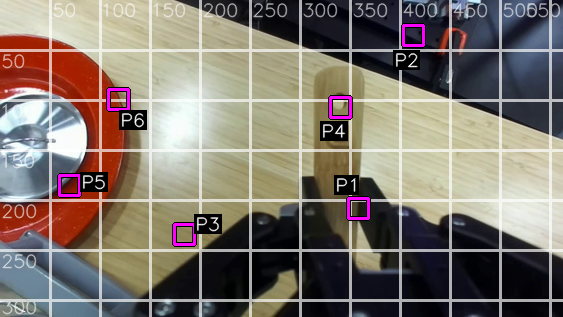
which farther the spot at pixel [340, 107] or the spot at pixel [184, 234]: the spot at pixel [184, 234]
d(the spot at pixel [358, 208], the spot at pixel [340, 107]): 2.1 inches
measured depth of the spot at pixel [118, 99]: 13.2 inches
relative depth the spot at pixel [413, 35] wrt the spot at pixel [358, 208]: 11.1 inches
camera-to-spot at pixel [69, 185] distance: 13.0 inches
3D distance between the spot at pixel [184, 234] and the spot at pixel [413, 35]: 15.5 inches
